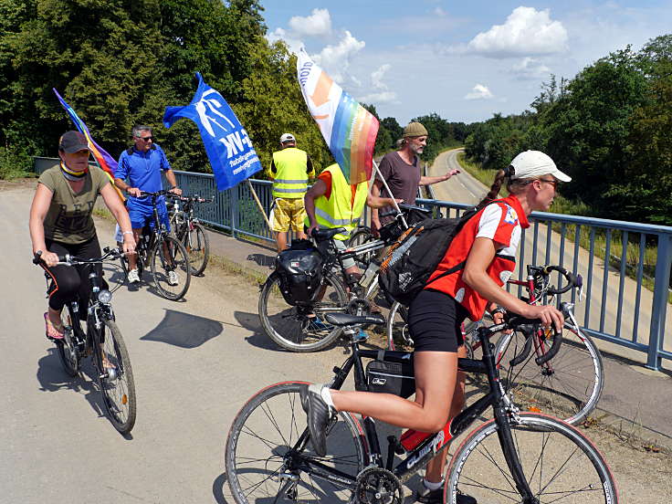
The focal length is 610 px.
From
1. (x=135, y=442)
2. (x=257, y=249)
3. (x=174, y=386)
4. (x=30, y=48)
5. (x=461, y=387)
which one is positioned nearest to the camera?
(x=461, y=387)

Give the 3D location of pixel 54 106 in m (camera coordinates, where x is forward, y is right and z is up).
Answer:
(34.19, -15.75, 8.14)

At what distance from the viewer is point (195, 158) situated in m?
41.9

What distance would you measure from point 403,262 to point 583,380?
83.7 inches

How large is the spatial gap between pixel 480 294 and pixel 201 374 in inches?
125

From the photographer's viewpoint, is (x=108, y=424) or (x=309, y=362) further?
(x=309, y=362)

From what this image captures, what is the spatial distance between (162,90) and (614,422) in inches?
1504

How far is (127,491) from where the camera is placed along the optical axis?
350cm

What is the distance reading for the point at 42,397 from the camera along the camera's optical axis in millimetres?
4723

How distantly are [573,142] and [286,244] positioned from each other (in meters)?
49.4

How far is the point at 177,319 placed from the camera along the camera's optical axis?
677 cm

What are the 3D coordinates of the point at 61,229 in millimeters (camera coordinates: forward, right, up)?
(4746, -2130, 174)

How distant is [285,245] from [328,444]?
591 centimetres

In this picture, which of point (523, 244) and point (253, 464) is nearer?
point (253, 464)

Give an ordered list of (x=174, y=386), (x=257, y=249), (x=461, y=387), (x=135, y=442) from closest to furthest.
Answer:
(x=461, y=387)
(x=135, y=442)
(x=174, y=386)
(x=257, y=249)

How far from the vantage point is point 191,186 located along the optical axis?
12867 millimetres

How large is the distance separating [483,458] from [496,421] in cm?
48

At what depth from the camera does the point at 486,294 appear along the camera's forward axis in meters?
2.69

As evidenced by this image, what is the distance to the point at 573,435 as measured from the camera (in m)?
2.58

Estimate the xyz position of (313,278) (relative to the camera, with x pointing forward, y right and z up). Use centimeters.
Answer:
(522, -19, -23)

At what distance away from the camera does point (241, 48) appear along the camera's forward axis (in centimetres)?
4800

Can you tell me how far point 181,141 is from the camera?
40.5 meters
